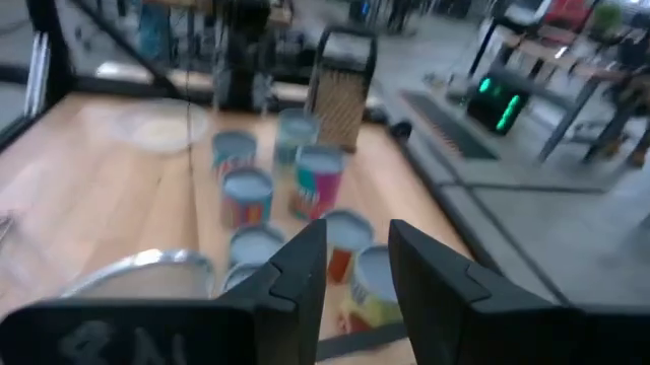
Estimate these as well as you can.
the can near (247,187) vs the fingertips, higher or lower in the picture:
higher
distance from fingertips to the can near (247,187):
32cm
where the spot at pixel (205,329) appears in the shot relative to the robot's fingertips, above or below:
below
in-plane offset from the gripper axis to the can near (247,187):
11cm to the left / 9cm down
